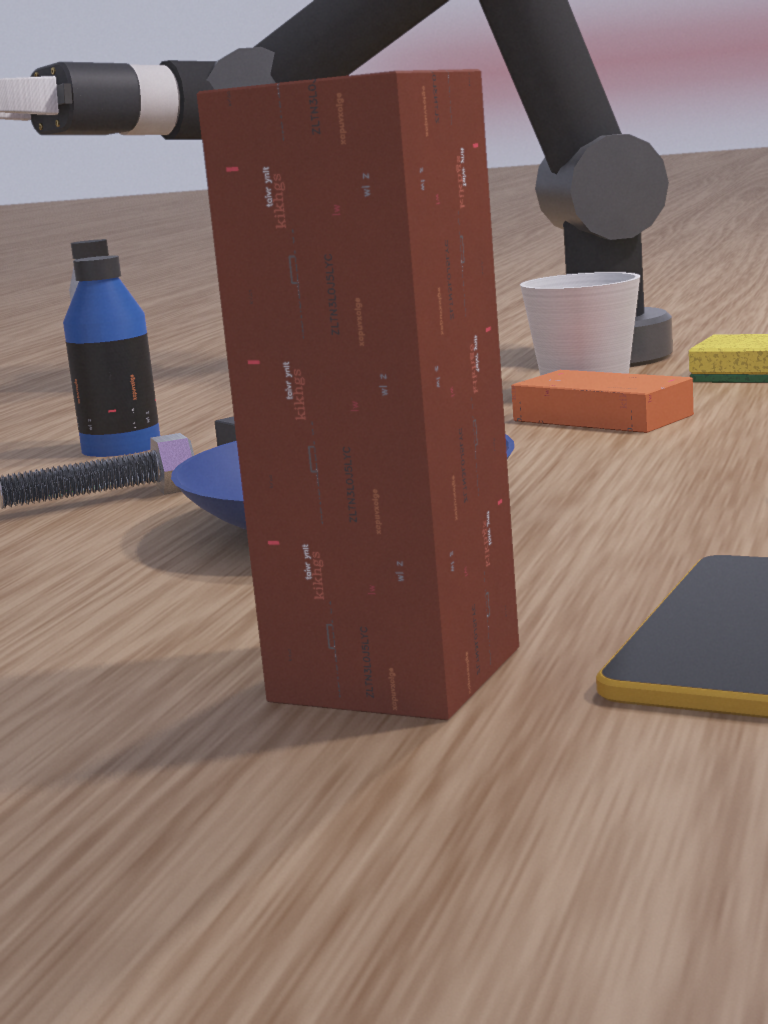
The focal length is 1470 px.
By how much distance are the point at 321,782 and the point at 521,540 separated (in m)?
0.264

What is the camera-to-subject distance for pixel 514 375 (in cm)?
113.8

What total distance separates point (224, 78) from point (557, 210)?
274 millimetres

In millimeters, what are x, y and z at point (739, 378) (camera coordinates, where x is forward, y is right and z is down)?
(1029, 250, -94)

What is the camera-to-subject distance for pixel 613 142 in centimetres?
109.0

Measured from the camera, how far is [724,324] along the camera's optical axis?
1294 millimetres

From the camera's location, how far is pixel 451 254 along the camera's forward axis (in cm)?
48.9

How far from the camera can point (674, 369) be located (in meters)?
1.104

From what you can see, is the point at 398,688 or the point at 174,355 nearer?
the point at 398,688

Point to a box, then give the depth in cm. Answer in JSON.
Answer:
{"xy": [366, 384], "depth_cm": 47.8}

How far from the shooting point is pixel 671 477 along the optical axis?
0.793 meters

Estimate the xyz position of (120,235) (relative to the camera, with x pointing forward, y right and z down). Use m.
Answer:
(3.314, -0.596, -0.625)

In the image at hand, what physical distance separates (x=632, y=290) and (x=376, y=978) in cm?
72.4

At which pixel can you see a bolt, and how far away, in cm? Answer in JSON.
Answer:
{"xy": [100, 474], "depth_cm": 84.2}

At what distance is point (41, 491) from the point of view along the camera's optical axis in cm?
83.2

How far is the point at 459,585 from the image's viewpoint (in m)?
0.505

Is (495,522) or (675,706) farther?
(495,522)

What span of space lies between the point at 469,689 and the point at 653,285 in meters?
1.161

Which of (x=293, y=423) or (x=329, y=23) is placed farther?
(x=329, y=23)
